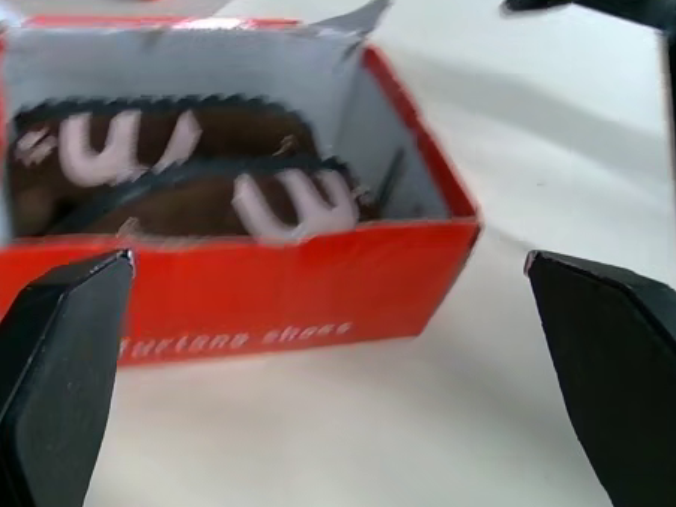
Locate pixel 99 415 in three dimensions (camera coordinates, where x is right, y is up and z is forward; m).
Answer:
(-0.034, -0.023, 0.082)

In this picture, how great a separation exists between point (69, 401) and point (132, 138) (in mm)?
196

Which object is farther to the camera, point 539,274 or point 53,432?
point 539,274

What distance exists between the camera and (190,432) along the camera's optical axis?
23.4 cm

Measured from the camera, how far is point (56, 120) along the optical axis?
242 millimetres

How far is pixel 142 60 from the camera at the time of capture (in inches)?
11.75

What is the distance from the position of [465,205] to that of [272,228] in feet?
0.25

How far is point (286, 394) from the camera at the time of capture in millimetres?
255

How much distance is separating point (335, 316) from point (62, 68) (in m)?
0.19

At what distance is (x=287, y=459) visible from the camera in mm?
235

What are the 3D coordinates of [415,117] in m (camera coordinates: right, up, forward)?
(0.034, 0.062, 0.271)

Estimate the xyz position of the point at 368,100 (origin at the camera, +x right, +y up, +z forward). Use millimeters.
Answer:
(16, 80, 309)

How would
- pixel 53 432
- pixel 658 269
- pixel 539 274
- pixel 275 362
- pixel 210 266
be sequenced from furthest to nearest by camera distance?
pixel 658 269, pixel 275 362, pixel 210 266, pixel 539 274, pixel 53 432

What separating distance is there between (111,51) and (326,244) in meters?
0.17

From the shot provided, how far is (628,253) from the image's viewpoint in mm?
368

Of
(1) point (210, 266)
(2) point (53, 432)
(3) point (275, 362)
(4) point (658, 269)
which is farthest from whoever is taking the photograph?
(4) point (658, 269)

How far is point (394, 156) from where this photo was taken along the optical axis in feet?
0.94

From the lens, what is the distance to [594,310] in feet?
0.29

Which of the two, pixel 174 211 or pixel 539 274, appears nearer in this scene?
pixel 539 274

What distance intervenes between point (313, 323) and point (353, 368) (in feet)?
0.11

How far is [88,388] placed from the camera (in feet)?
0.26

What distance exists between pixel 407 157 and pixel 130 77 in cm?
15.3

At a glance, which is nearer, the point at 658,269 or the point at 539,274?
the point at 539,274
